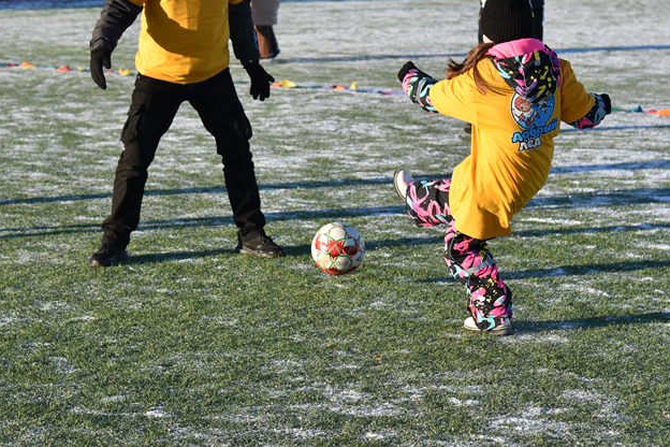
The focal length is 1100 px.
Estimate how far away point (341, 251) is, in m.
5.652
